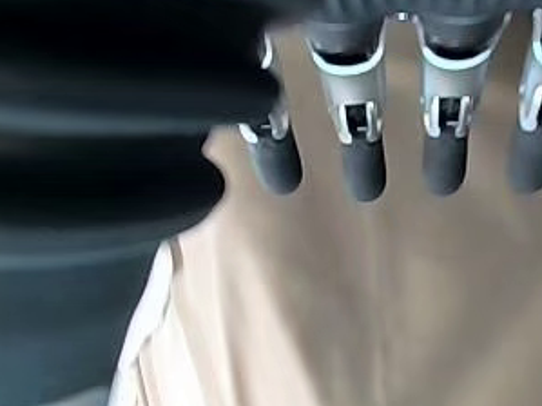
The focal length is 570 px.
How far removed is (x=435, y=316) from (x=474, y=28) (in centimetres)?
25.0

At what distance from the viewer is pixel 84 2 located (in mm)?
56

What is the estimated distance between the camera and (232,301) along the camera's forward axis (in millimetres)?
358

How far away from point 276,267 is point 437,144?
20.4 cm

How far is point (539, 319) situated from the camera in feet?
1.127

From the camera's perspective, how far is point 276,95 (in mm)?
73

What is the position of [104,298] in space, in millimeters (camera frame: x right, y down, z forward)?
(-20, 12, 71)

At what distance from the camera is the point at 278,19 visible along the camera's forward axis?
2.68 inches

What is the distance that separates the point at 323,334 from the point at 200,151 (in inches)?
10.86

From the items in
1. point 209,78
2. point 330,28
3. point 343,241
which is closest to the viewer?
point 209,78

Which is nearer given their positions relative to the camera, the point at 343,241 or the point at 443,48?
the point at 443,48

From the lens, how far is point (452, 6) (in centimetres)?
7.8

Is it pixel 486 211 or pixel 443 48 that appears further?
pixel 486 211

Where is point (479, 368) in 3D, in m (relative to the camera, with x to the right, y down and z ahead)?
(0.125, 0.100, 0.323)

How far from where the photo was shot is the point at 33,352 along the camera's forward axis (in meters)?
0.069

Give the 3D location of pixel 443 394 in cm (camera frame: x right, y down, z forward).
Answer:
(10.0, 11.2, 31.4)

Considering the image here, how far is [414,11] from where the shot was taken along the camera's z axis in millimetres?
82

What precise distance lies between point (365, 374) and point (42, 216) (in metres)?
0.287

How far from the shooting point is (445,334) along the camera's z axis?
33.3 cm

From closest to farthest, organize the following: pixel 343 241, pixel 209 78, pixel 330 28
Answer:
1. pixel 209 78
2. pixel 330 28
3. pixel 343 241

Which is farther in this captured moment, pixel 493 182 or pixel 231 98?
pixel 493 182

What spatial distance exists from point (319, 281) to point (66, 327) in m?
0.288

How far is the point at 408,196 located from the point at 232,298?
0.136m
